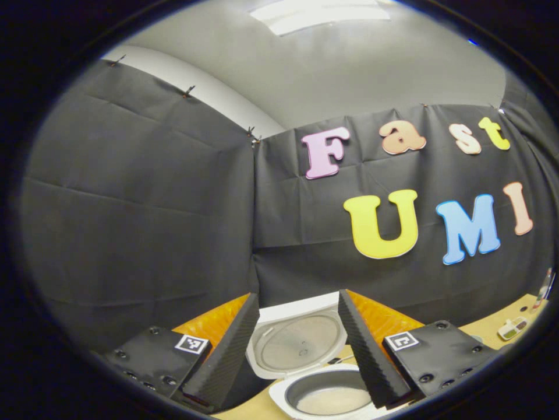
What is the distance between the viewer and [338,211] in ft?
2.850

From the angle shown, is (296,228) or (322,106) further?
(322,106)

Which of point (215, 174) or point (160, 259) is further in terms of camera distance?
point (215, 174)

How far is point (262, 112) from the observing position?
106.82 inches

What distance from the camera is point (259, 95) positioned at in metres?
2.326

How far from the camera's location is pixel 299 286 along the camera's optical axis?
0.836 meters

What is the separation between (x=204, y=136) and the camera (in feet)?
3.075

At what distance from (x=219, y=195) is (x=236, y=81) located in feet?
7.452

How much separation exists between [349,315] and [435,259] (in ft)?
2.569

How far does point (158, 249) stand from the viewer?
23.08 inches

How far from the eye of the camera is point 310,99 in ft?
7.549

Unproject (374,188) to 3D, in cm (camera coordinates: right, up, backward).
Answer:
(45.2, 12.1, -80.4)

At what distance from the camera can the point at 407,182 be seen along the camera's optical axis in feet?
2.355

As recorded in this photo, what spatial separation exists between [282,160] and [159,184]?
78.6 cm

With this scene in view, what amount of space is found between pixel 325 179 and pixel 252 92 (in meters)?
2.324

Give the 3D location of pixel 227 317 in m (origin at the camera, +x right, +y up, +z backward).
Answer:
(-0.035, -0.078, -0.098)

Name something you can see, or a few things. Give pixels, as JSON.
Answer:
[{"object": "rice cooker", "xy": [322, 396]}]
